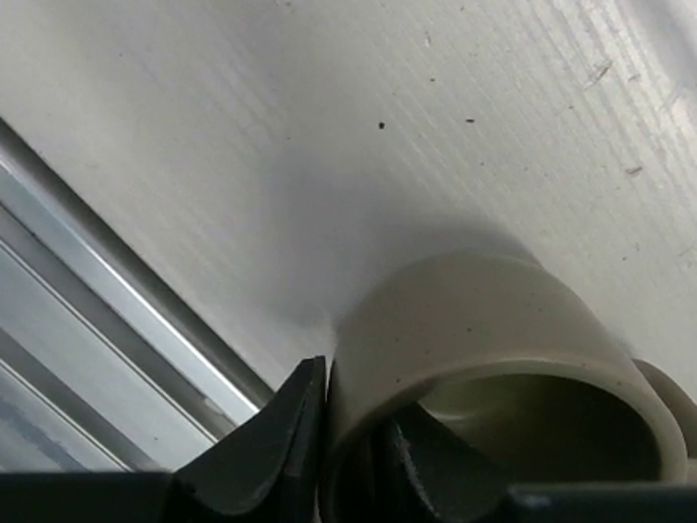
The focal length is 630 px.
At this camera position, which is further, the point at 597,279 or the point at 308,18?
the point at 597,279

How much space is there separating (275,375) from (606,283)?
0.087 meters

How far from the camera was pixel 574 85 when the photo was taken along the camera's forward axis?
131 mm

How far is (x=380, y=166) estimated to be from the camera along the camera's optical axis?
5.56 inches

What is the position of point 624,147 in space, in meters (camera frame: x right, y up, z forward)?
(0.060, 0.025, 0.136)

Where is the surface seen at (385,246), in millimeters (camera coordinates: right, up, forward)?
(9, 4, 149)

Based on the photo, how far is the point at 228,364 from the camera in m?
0.165

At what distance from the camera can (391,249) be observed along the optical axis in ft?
0.491

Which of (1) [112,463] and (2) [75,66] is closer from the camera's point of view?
(2) [75,66]

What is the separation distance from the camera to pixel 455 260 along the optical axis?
141 mm

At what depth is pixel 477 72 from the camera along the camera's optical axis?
0.131m

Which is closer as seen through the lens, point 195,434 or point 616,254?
point 616,254

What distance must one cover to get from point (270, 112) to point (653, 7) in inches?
3.16

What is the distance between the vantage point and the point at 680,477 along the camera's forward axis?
0.383ft

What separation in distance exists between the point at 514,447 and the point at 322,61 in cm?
9.9

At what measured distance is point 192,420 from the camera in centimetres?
17.2

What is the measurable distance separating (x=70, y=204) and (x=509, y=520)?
5.39 inches

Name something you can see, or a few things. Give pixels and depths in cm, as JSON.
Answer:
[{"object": "small olive cup", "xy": [498, 326], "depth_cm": 10.8}]
